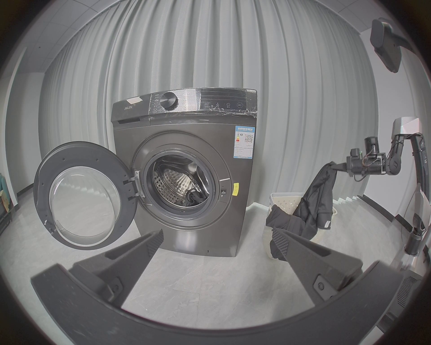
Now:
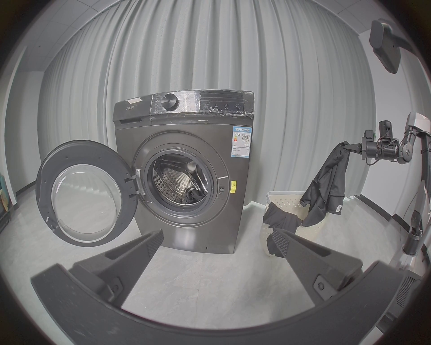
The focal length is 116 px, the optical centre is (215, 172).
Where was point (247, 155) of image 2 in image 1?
[250, 157]
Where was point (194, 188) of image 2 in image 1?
[195, 190]
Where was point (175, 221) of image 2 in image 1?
[176, 224]
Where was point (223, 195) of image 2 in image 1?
[225, 197]
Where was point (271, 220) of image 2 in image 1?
[275, 223]
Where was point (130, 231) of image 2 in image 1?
[130, 234]
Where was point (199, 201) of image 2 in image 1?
[200, 203]
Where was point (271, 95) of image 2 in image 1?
[273, 94]
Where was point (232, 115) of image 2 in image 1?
[235, 114]
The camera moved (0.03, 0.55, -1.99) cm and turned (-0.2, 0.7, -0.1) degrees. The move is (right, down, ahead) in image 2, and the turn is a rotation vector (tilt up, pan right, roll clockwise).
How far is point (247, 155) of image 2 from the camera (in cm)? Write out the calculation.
In image 1: (250, 157)
Lens distortion: small
With the camera's turn undone = (250, 157) rotated by (0.2, -0.7, 0.1) degrees = (249, 157)
Disparity in x = 249 - 247 = 2 px, too small to triangulate
Depth ~ 42.4 cm
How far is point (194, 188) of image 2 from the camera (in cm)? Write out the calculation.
In image 1: (195, 190)
Lens distortion: small
With the camera's turn undone = (195, 190) rotated by (0.2, -0.7, 0.1) degrees = (194, 190)
Disparity in y = 190 - 188 = 2 px, too small to triangulate
Depth ~ 61.7 cm
